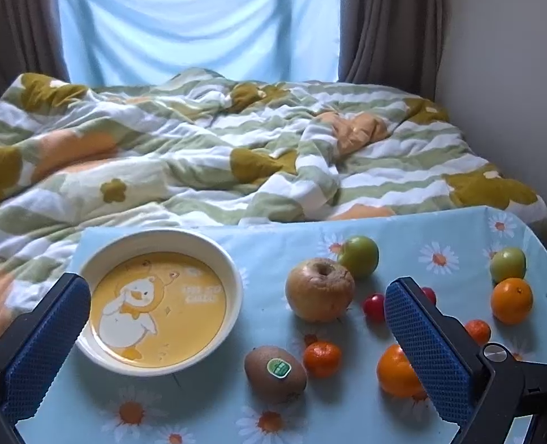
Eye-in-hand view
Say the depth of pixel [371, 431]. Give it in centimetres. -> 28.3 cm.
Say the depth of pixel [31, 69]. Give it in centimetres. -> 114.8 cm.
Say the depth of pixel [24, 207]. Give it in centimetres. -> 69.0 cm.
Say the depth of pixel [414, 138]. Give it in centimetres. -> 101.7 cm.
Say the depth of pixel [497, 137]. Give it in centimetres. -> 102.5 cm.
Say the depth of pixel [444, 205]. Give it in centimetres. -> 71.2 cm.
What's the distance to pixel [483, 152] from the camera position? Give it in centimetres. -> 112.3 cm.
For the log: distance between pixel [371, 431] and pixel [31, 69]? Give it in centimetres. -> 167.5 cm.
